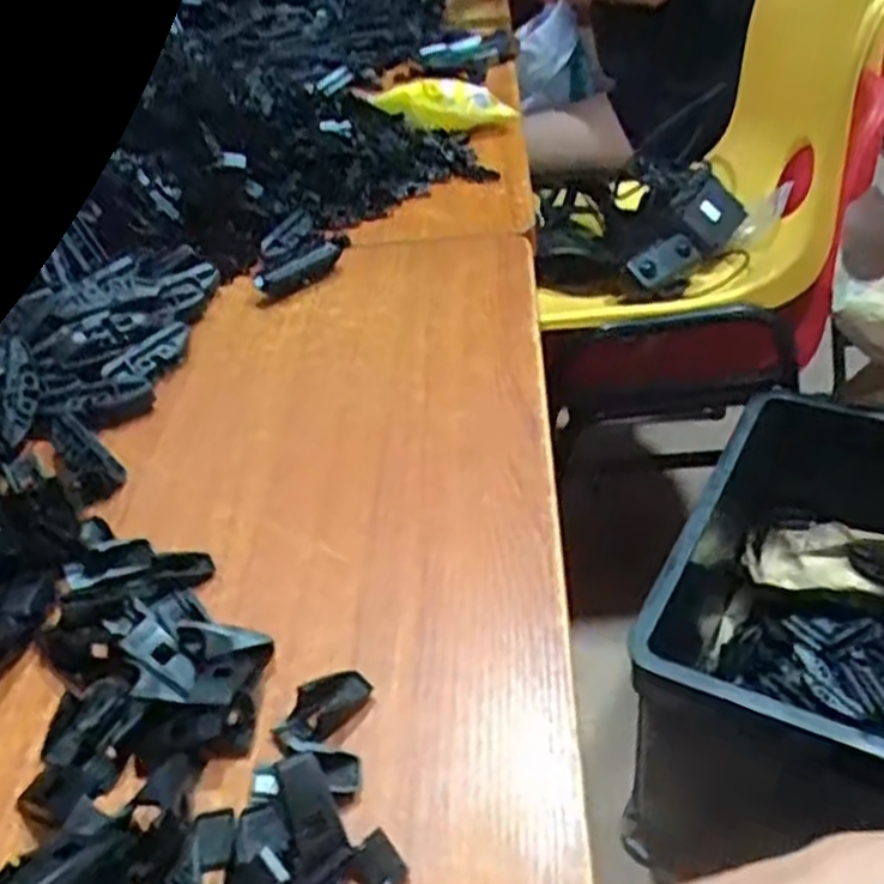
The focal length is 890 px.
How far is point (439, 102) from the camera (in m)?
0.874
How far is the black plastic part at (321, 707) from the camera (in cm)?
36.0
